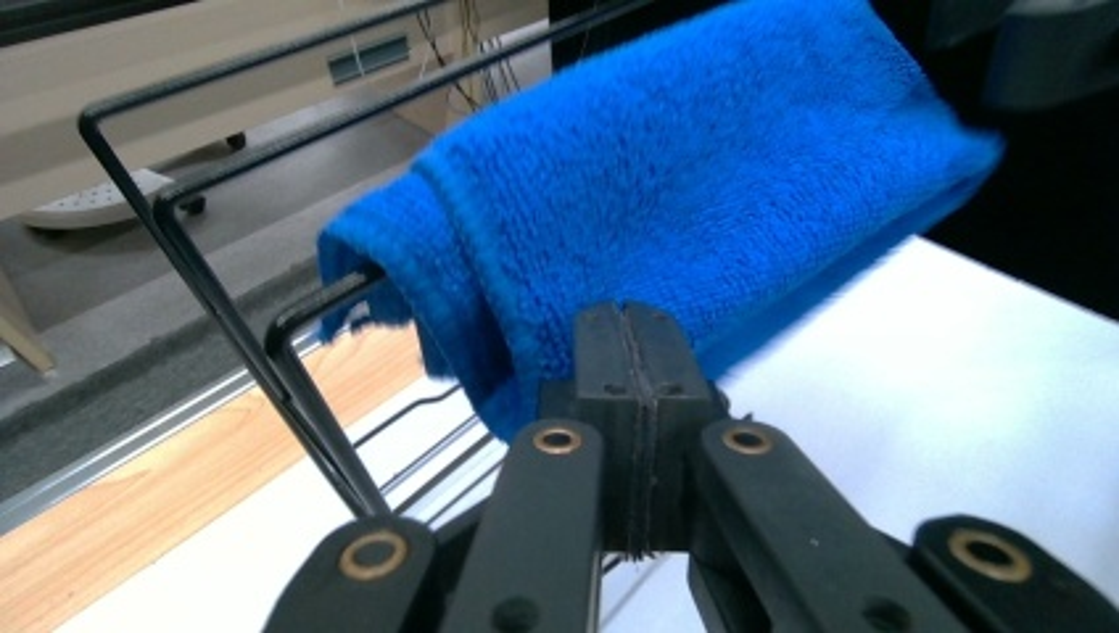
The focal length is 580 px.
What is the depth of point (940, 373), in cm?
41.4
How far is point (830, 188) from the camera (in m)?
0.150
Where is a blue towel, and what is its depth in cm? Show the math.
Location: (708, 172)
Endpoints: (565, 73), (755, 349)
Size in pixels = sqrt((755 - 565)^2 + (349 - 73)^2) = 335 px
True size: about 8.0 cm
Depth = focal length * true size / size in pixels = 580 * 8.0 / 335 = 13.9 cm
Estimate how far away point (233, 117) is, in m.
1.202
